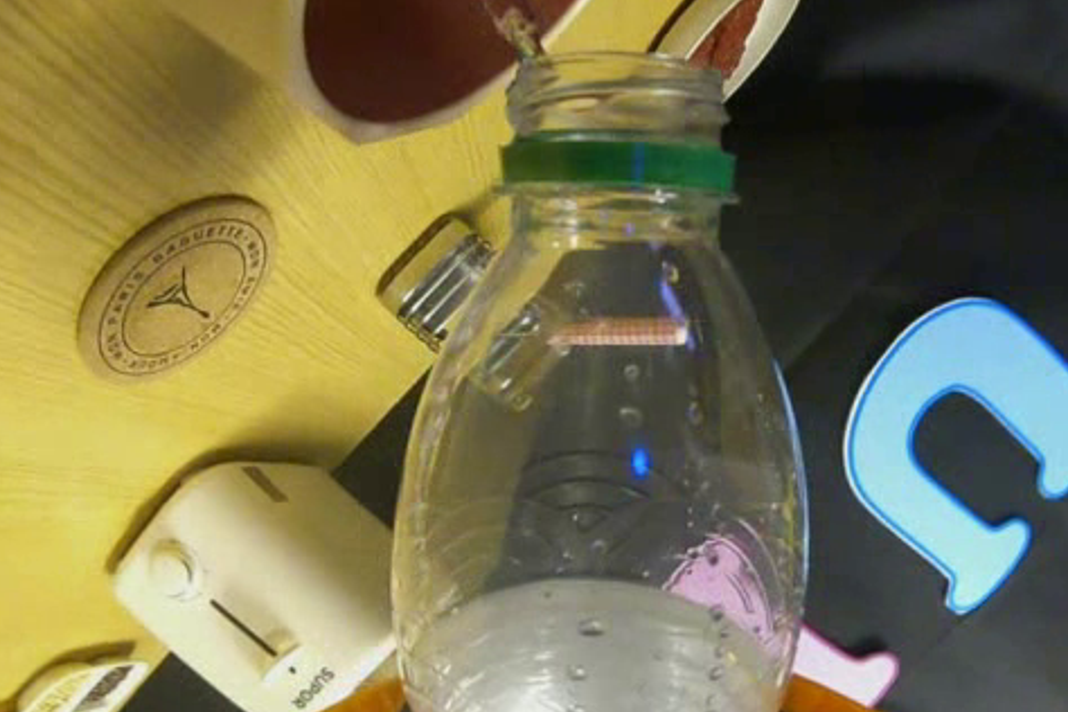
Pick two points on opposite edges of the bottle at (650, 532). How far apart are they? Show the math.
Actual size: about 5.7 cm
Edge pixels: (402, 490), (804, 559)
Size in the image = sqrt((804 - 402)^2 + (559 - 490)^2) = 408 px
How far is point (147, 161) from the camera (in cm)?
20.8
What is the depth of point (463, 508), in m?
0.09
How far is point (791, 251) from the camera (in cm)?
72.9
